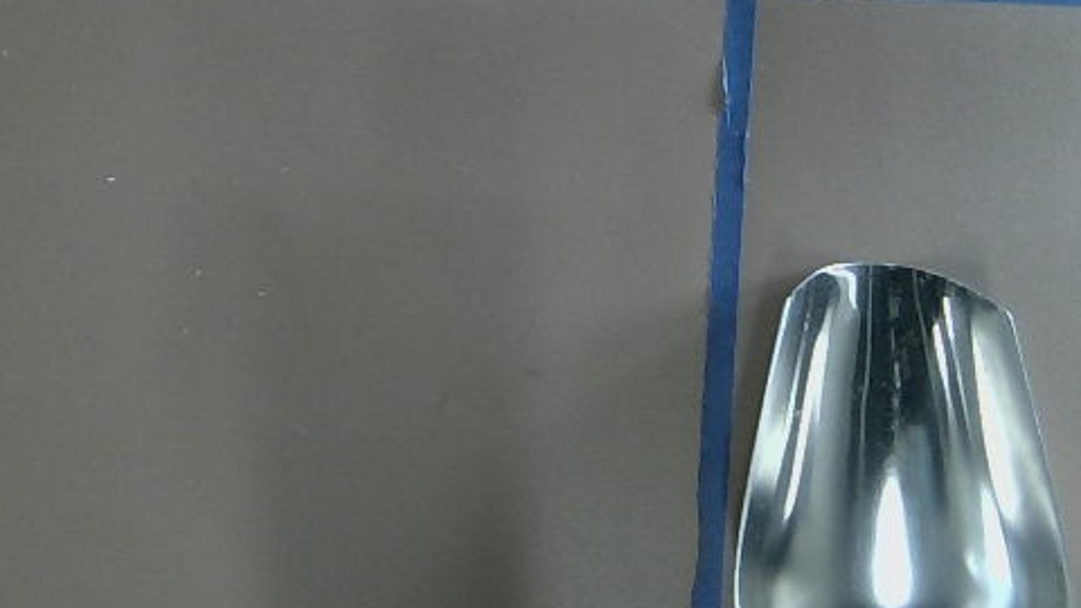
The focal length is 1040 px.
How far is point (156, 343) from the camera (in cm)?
36.3
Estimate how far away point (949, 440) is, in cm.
33.0
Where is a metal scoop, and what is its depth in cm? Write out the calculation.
Position in the image: (901, 591)
Opposite edges: (744, 506), (1052, 506)
Apparent size = 1052 - 744 = 308 px
Physical size ≈ 9.5 cm
Distance = focal length × physical size / apparent size = 1040 × 9.5 / 308 = 32.1 cm
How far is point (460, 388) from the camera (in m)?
0.356
